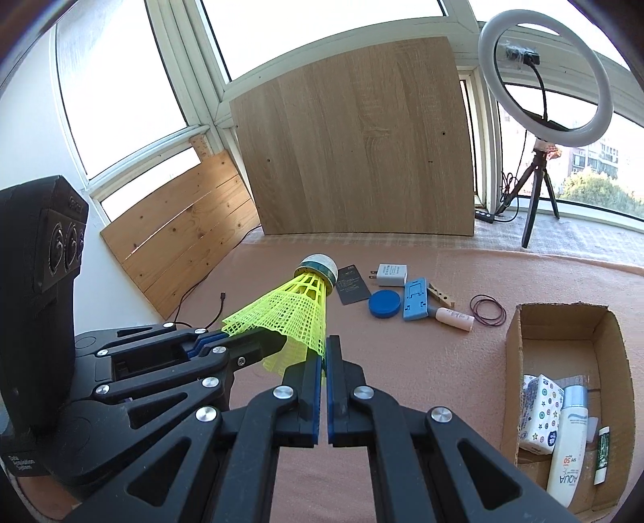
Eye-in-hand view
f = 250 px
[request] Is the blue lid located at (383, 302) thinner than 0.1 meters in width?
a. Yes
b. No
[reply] a
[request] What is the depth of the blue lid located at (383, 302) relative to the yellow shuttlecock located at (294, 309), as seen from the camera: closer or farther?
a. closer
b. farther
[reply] b
